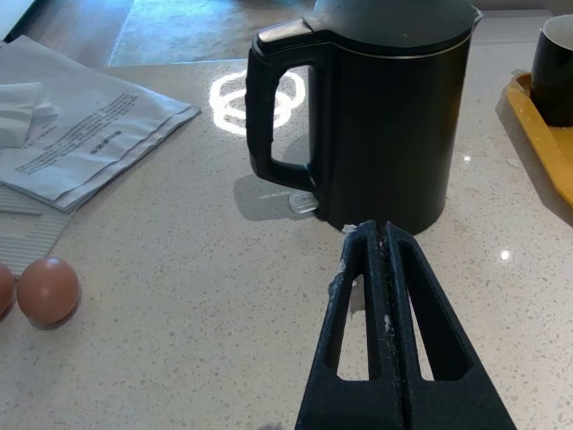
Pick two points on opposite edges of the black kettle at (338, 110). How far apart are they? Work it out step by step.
Physical span ≈ 16.6 cm
Edge pixels: (246, 104), (456, 118)
Apparent span = √((456 − 246)² + (118 − 104)²) = 210 px
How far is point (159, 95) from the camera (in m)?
0.583
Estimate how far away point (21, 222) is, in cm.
44.6
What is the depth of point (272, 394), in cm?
33.8
